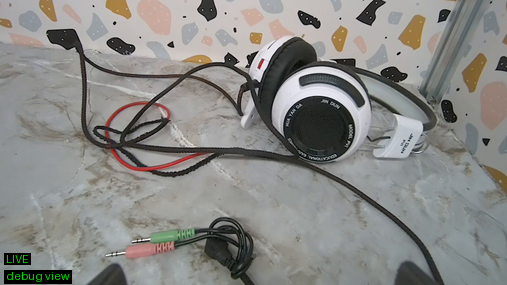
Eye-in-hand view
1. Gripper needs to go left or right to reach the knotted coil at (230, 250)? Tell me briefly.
Should be left.
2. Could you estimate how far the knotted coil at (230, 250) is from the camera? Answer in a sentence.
Its depth is about 21.4 cm.
